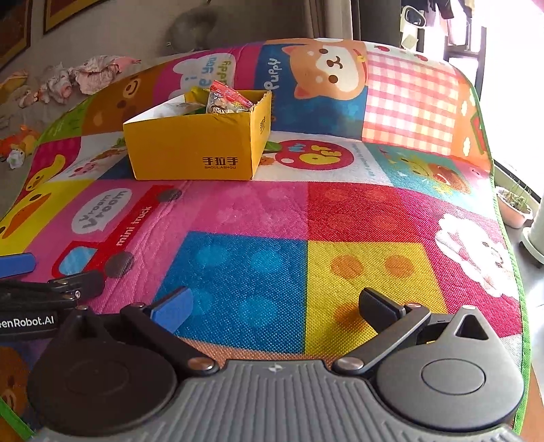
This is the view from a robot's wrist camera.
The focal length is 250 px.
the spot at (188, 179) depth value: 28 centimetres.
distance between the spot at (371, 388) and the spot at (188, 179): 28 centimetres.
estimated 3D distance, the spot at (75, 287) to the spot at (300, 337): 15 centimetres.
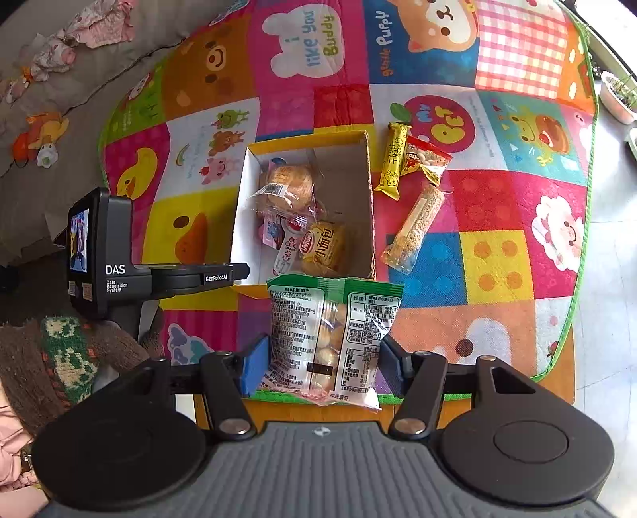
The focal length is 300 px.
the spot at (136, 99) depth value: 47 centimetres.
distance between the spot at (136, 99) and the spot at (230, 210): 38 centimetres.
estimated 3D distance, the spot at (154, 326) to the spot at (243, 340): 16 centimetres.
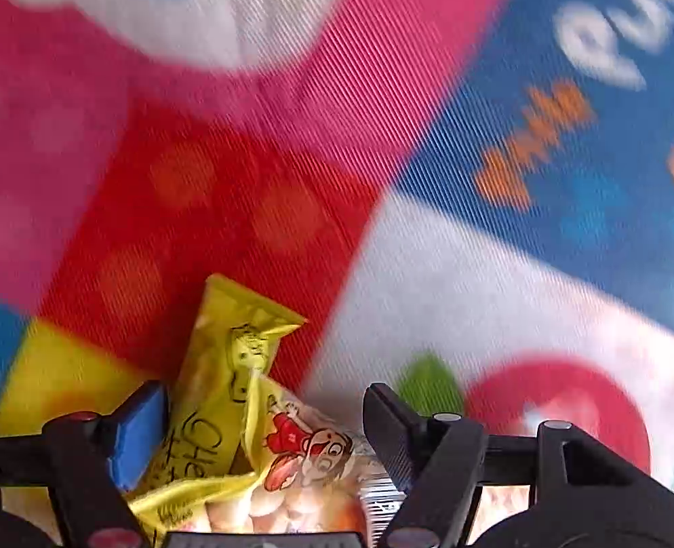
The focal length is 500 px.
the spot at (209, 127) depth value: 17 centimetres.
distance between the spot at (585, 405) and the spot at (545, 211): 8 centimetres.
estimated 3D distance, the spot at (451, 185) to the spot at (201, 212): 9 centimetres.
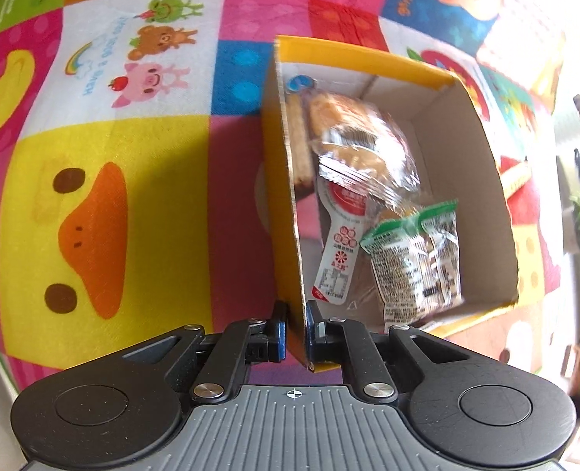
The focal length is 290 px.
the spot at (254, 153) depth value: 21 centimetres.
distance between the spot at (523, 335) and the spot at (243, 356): 34 centimetres.
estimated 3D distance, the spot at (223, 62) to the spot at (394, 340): 25 centimetres.
